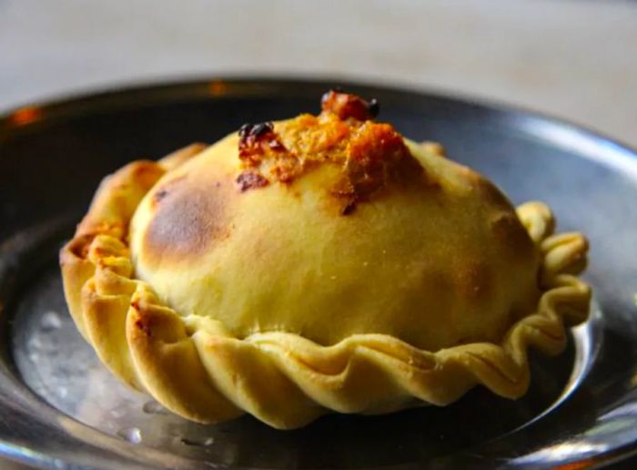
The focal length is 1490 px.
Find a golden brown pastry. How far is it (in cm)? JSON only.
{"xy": [318, 273], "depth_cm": 31.9}
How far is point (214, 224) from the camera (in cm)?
33.1
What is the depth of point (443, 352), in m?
0.31
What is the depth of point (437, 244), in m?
0.33
